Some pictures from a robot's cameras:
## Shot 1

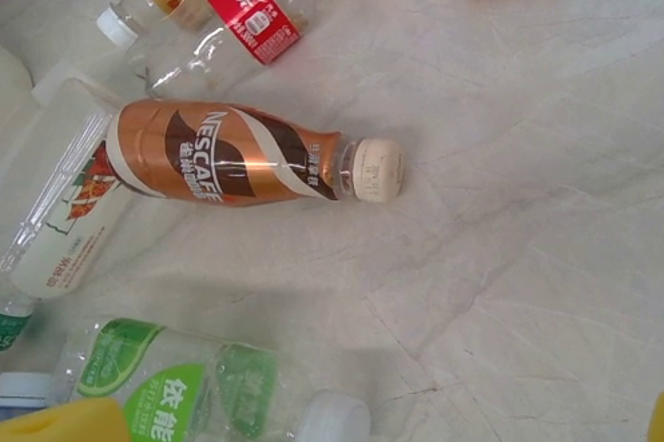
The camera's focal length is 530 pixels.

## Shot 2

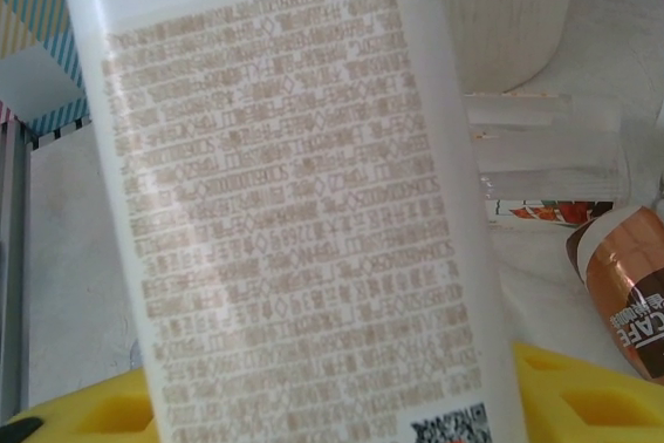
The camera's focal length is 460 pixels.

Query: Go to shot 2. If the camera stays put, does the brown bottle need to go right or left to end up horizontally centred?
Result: Left
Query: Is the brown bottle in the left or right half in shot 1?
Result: Left
